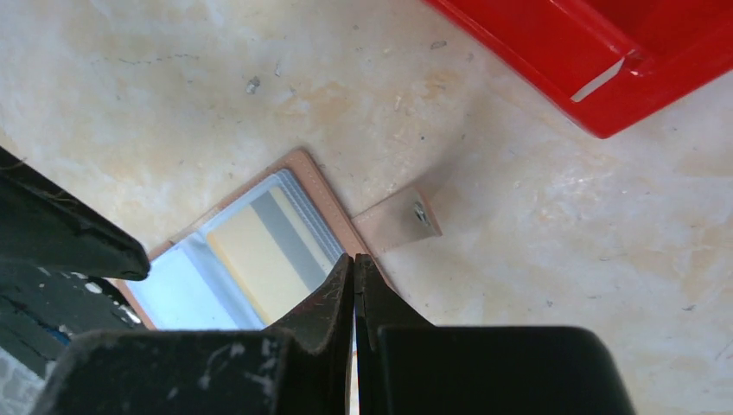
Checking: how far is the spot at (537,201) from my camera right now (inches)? 6.0 inches
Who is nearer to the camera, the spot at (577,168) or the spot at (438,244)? the spot at (577,168)
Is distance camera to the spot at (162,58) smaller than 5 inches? no
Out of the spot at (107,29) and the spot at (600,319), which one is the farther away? the spot at (107,29)
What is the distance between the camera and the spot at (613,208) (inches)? 5.7 inches
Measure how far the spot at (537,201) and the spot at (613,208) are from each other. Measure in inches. 1.1 inches
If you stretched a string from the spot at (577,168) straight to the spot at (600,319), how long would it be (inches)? 2.6 inches
